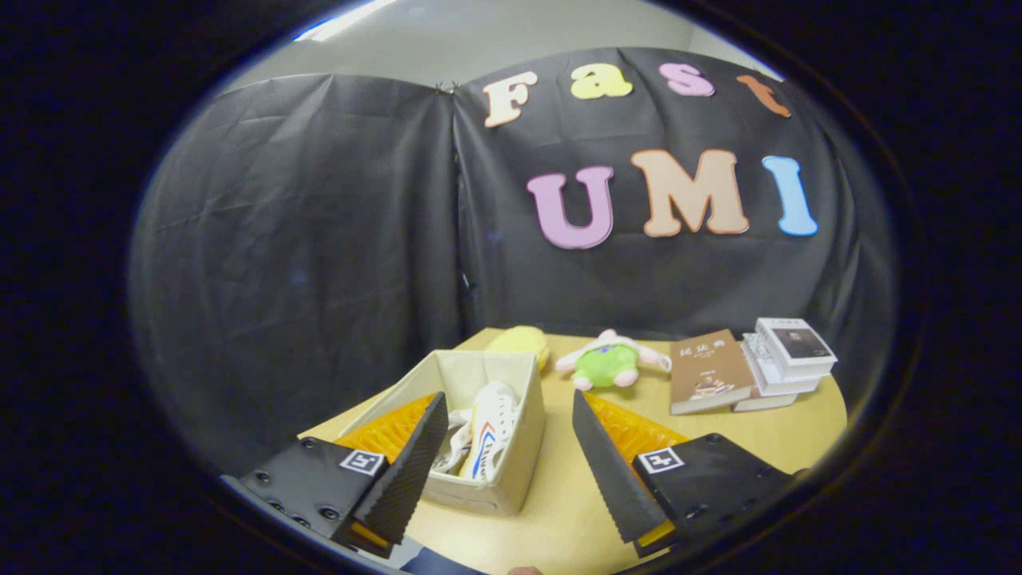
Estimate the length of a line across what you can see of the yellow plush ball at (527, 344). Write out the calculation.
Physical span ≈ 12.8 cm
Opposite edges: (500, 334), (548, 353)
Apparent span = √((548 − 500)² + (353 − 334)²) = 52 px
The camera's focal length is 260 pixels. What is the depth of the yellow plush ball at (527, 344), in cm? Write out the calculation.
Distance = focal length × physical span / apparent span = 260 × 12.8 / 52 = 64.0 cm
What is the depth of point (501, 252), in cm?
107.5
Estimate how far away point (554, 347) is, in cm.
74.4
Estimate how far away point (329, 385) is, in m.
0.614
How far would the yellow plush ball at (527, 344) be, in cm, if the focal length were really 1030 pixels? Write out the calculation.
Distance = focal length × physical span / apparent span = 1030 × 12.8 / 52 = 253.5 cm
